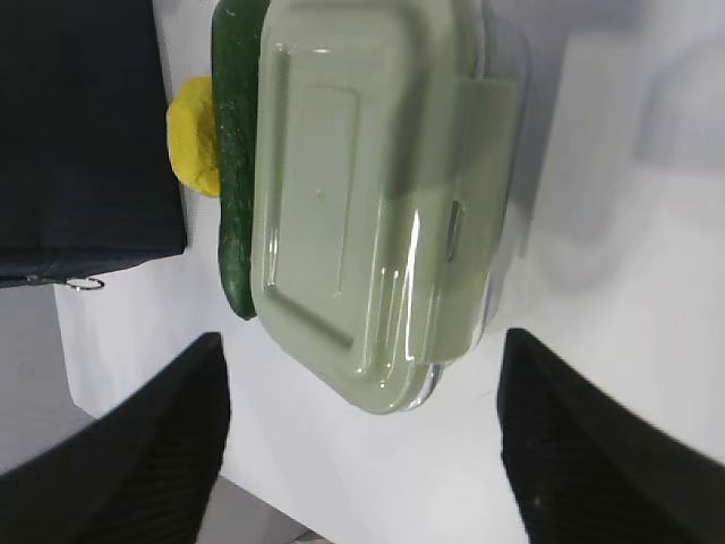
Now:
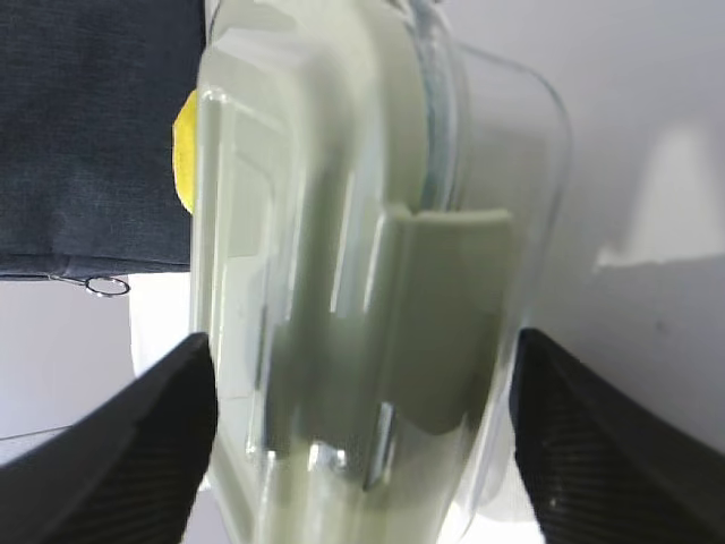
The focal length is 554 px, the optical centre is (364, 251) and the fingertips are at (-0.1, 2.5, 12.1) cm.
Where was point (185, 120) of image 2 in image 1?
[181, 107]
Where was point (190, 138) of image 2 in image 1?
[189, 120]
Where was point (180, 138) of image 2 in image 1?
[176, 123]
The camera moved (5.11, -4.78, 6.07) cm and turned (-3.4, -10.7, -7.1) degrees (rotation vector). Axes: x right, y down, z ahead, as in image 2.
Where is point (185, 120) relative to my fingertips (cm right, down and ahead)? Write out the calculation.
Same point in image 1: (181, 107)
Lens distortion: small
With the camera's turn undone = (181, 107) rotated by (3.4, 10.7, 7.1) degrees = (308, 63)
Parallax in x = 308 - 185 = 123 px
Pixels from centre = 308 - 364 = -56 px
Depth = (focal length * move right - pixels from centre * move ahead) / parallax = (554 * 5.11 - (-56) * 6.07) / 123 = (2830.94 - (-339.92)) / 123 = 3170.86 / 123 = 25.8 cm
Right of the camera = (x - centre x) * depth / focal length = (185 - 364) * 25.8 / 554 = -8.3 cm
Down from the camera = (y - centre y) * depth / focal length = (120 - 251) * 25.8 / 554 = -6.1 cm
From the fingertips = (right, down, depth) - fingertips = (-8.3, -6.1, 25.8) - (-0.1, 2.5, 12.1) = (-8.2, -8.6, 13.7) cm
If I closed now, would that point be between the fingertips? no
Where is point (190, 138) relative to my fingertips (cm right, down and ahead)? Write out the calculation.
Same point in image 1: (189, 120)
Lens distortion: small
With the camera's turn undone = (189, 120) rotated by (3.4, 10.7, 7.1) degrees = (314, 76)
Parallax in x = 314 - 190 = 124 px
Pixels from centre = 314 - 364 = -50 px
Depth = (focal length * move right - pixels from centre * move ahead) / parallax = (554 * 5.11 - (-50) * 6.07) / 124 = (2830.94 - (-303.5)) / 124 = 3134.44 / 124 = 25.3 cm
Right of the camera = (x - centre x) * depth / focal length = (190 - 364) * 25.3 / 554 = -7.9 cm
Down from the camera = (y - centre y) * depth / focal length = (138 - 251) * 25.3 / 554 = -5.2 cm
From the fingertips = (right, down, depth) - fingertips = (-7.9, -5.2, 25.3) - (-0.1, 2.5, 12.1) = (-7.8, -7.7, 13.2) cm
If I closed now, would that point be between the fingertips? no
